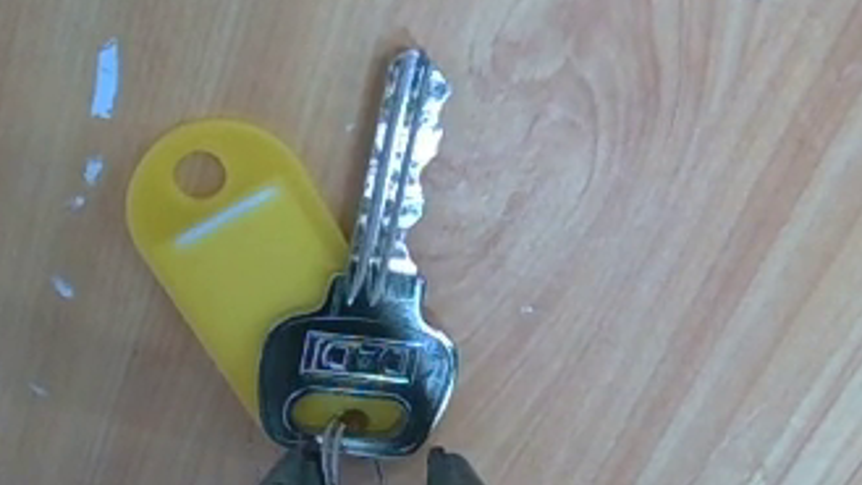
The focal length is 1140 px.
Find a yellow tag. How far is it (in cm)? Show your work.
Position in the image: (237, 237)
Edge pixels: (173, 303), (323, 202)
Span in the image = √((323 − 173)² + (303 − 202)²) = 181 px
True span ≈ 2.2 cm
Distance = focal length × true span / span in the image = 1140 × 2.2 / 181 = 13.9 cm
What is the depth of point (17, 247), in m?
0.136
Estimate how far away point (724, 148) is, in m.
0.142
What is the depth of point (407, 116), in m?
0.132
